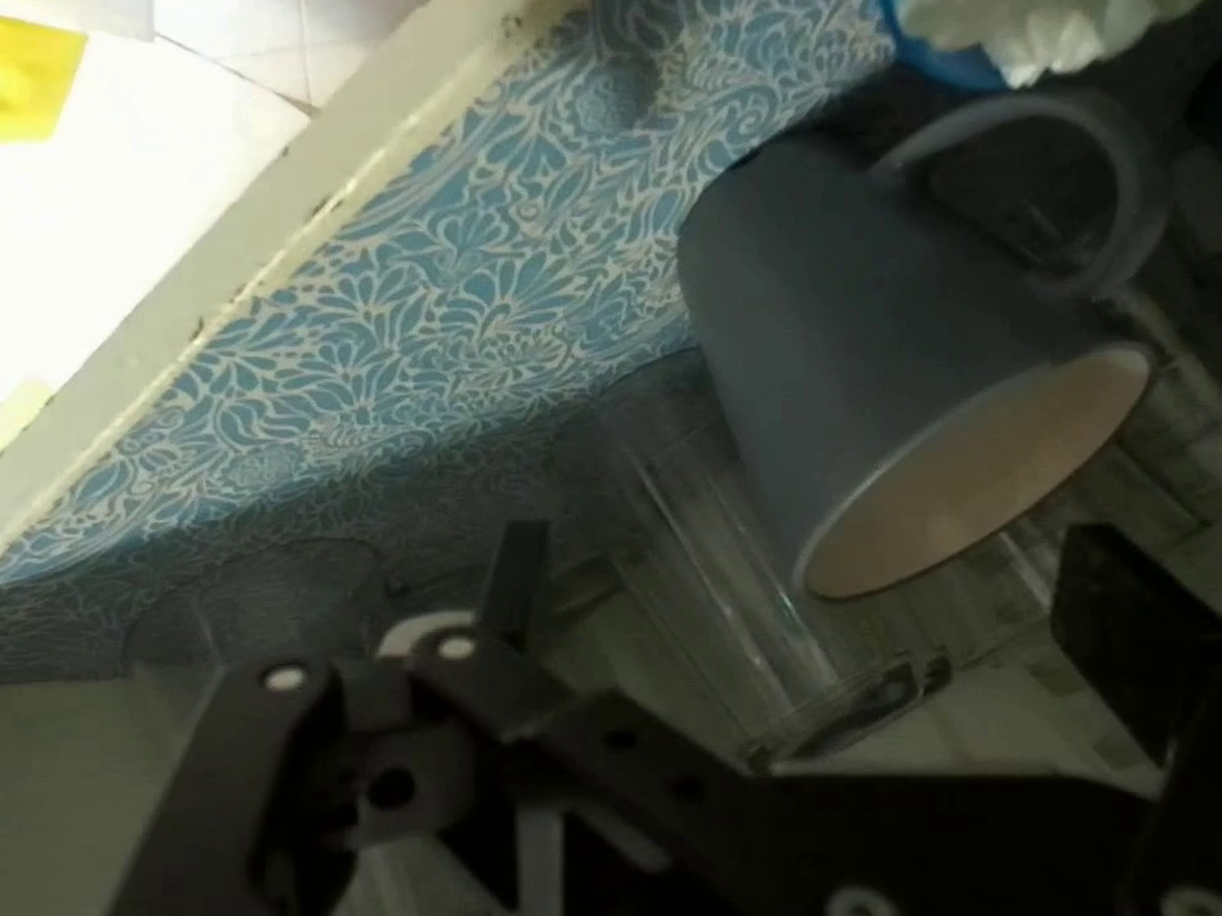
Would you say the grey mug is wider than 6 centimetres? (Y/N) Y.
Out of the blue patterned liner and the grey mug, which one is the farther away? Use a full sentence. Between the blue patterned liner and the grey mug, the object deeper in the scene is the blue patterned liner.
